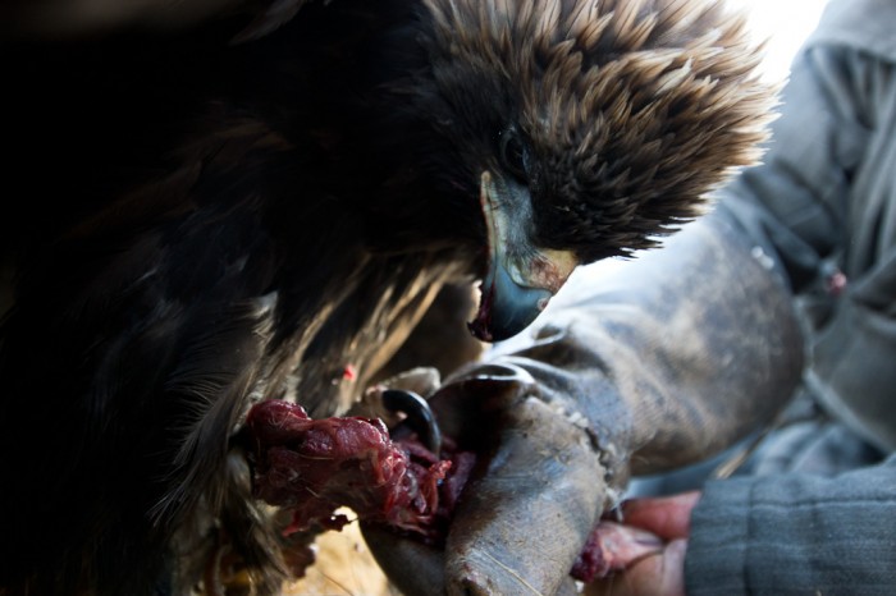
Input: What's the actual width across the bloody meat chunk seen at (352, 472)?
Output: About 2.0 inches
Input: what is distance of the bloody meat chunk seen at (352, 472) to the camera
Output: About 22.8 inches
